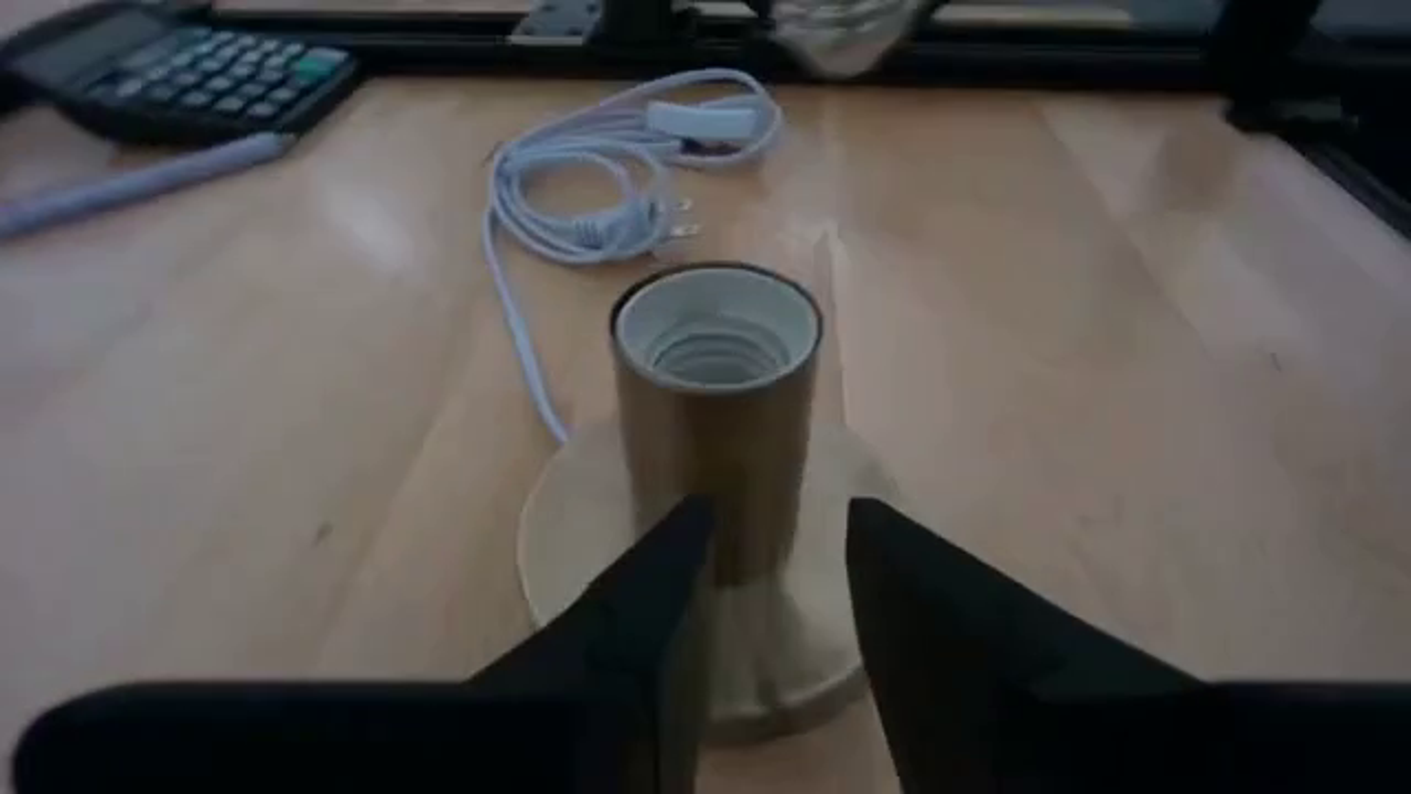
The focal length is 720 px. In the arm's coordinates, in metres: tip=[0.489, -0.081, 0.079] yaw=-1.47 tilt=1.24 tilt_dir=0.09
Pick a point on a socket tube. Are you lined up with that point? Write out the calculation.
Socket tube: pixel (715, 420)
Going straight down, the gripper lands at: (757, 712)
Gap right in the image ≈ -0.009 m
Gap up in the image ≈ 0.014 m
Image right, in the arm's axes = (cos(yaw), sin(yaw)) = (cos(-1.47), sin(-1.47)) = (0.101, -0.995)
Image up, in the arm's axes = (-sin(yaw), cos(yaw)) = (0.995, 0.101)
Move = gap right × image right + gap up × image up = -0.009 × (0.101, -0.995) + 0.014 × (0.995, 0.101) = (0.013, 0.010) m
New position = tip + move = (0.489, -0.081) + (0.013, 0.010) = (0.502, -0.071) m
Length of the move = √(0.013² + 0.010²) = 0.016 m
Lined up (within 0.02 m)? 0.016 < 0.02, so yes
